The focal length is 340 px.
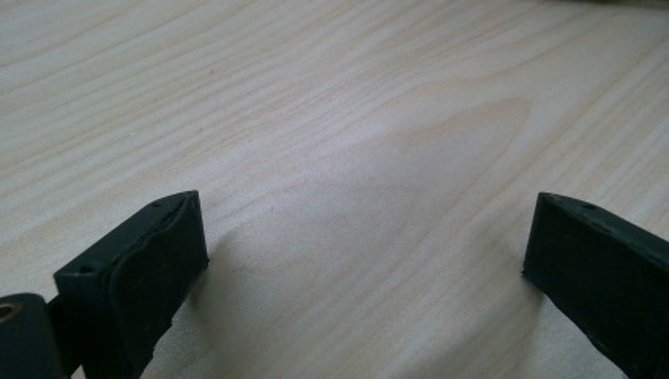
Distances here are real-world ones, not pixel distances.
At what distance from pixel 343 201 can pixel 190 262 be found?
0.047m

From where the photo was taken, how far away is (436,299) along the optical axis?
0.093 metres

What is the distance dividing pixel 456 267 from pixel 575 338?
0.034m

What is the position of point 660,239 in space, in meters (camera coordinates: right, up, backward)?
(0.061, -0.009, -0.063)

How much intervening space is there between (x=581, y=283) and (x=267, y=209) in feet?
0.266

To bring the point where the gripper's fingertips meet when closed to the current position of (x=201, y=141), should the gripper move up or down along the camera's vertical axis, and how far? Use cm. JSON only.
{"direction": "up", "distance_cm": 2.4}

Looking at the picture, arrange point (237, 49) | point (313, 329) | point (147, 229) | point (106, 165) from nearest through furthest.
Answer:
point (147, 229), point (313, 329), point (106, 165), point (237, 49)

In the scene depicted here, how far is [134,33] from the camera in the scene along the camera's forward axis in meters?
0.141

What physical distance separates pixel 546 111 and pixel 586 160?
0.022 meters

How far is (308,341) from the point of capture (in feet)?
0.292

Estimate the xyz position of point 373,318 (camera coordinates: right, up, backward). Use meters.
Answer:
(0.010, -0.034, -0.091)

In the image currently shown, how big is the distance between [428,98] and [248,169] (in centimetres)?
6.8

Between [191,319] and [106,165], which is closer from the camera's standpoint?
[191,319]

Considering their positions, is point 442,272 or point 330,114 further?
point 330,114

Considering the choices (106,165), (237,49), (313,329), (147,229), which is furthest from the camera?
(237,49)

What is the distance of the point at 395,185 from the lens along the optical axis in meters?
0.108

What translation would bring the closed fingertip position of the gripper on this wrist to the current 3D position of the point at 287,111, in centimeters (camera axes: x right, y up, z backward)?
(-2.6, 3.5, -0.8)

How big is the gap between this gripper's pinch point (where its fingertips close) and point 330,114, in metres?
0.037

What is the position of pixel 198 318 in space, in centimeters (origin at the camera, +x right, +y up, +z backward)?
(-3.7, -3.4, -9.2)

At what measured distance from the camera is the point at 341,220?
0.340 ft

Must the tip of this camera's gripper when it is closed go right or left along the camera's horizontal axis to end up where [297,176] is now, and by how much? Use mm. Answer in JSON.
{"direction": "left", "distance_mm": 21}

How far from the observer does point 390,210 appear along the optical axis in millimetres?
105

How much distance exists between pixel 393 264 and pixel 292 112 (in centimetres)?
6.3

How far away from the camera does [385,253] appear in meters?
0.099

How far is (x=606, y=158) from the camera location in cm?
11.2

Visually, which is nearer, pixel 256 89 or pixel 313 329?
pixel 313 329

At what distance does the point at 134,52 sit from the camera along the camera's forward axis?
0.136 m
